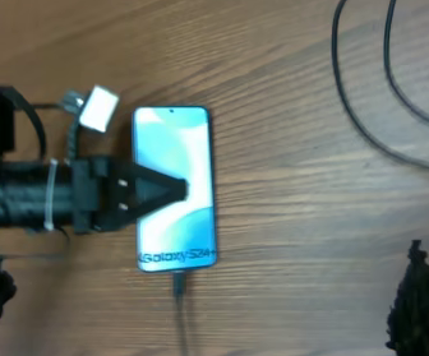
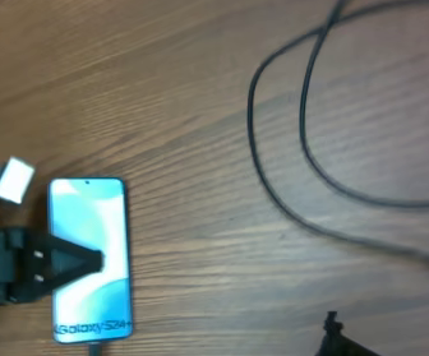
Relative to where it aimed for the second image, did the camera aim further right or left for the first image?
left
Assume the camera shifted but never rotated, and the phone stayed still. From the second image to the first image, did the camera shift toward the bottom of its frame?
yes
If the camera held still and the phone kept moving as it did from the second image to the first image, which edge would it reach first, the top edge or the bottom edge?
the top edge
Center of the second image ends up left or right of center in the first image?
right
